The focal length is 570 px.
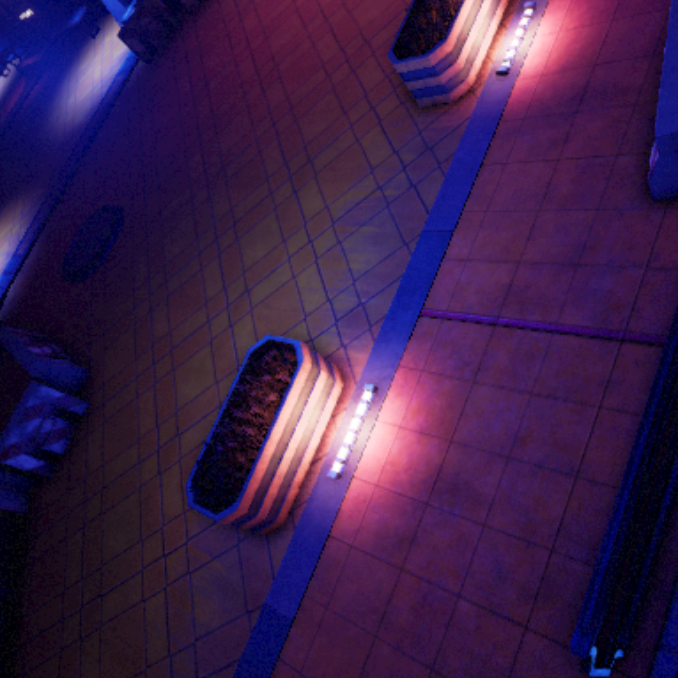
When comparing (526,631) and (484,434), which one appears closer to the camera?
(526,631)

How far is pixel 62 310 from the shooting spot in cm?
1347

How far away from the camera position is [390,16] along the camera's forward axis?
10571mm

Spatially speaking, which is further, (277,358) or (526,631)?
(277,358)

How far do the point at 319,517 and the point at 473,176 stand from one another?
15.5 feet

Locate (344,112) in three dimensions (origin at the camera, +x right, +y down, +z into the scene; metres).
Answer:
(0.17, -3.74, 10.08)

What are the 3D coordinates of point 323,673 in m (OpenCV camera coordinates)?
(-0.15, 3.43, 5.49)

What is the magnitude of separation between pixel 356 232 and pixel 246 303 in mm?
2148

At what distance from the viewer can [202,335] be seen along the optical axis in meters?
9.65

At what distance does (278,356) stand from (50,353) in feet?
22.5

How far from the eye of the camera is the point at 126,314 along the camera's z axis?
1158 cm

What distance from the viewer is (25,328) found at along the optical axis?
14308 millimetres

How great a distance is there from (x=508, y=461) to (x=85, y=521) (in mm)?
7119

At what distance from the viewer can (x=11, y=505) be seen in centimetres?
1034

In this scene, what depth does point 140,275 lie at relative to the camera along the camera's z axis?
12.0m

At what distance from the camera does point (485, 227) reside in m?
6.94

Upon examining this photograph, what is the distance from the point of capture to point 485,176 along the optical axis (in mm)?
7345

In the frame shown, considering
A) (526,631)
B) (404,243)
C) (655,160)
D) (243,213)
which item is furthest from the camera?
(243,213)

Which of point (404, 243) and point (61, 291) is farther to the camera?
point (61, 291)

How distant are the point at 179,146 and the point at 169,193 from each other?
1432 mm

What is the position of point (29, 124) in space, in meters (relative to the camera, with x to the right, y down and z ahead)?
(-10.63, -7.30, 22.31)

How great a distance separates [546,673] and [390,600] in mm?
1675

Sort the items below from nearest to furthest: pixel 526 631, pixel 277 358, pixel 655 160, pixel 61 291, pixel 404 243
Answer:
pixel 526 631 → pixel 655 160 → pixel 277 358 → pixel 404 243 → pixel 61 291
